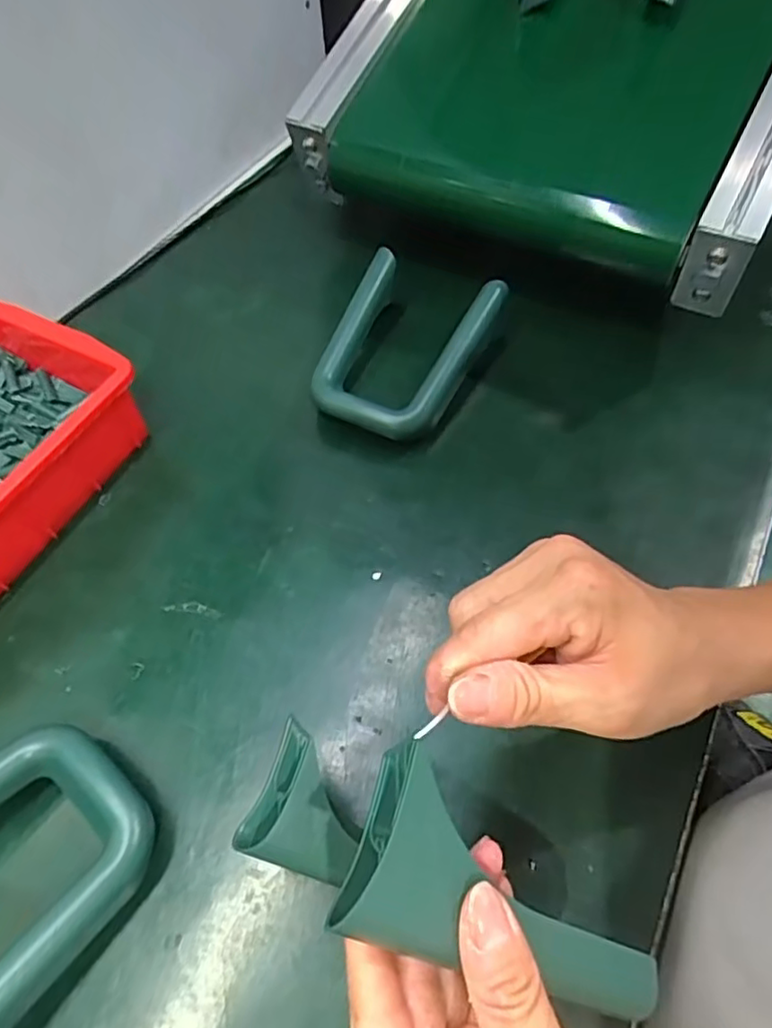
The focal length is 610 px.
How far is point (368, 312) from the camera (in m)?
0.48
